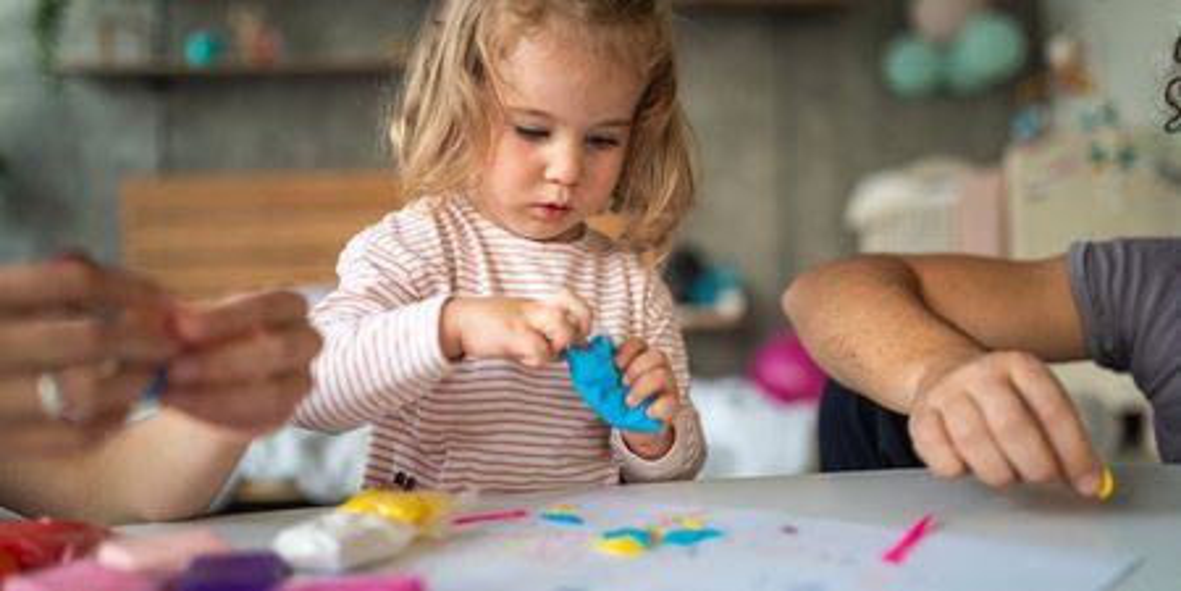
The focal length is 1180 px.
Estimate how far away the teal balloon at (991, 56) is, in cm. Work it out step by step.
Endpoints: (984, 9), (984, 90)
Actual size ≈ 27.6 cm
Apparent size = 90 - 9 = 81 px
Distance = focal length * actual size / apparent size = 1180 * 27.6 / 81 = 402.1 cm
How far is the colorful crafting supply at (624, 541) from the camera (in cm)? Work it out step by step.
Endpoints: (594, 541), (655, 541)
Actual size ≈ 3.2 cm
Apparent size = 655 - 594 = 61 px
Distance = focal length * actual size / apparent size = 1180 * 3.2 / 61 = 61.9 cm
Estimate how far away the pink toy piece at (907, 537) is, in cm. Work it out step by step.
Endpoints: (886, 564), (934, 515)
Actual size ≈ 3.8 cm
Apparent size = sqrt((934 - 886)^2 + (564 - 515)^2) = 69 px
Distance = focal length * actual size / apparent size = 1180 * 3.8 / 69 = 65.0 cm
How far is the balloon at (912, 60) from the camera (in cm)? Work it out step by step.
Endpoints: (911, 32), (911, 98)
Actual size ≈ 23.1 cm
Apparent size = 98 - 32 = 66 px
Distance = focal length * actual size / apparent size = 1180 * 23.1 / 66 = 413.0 cm
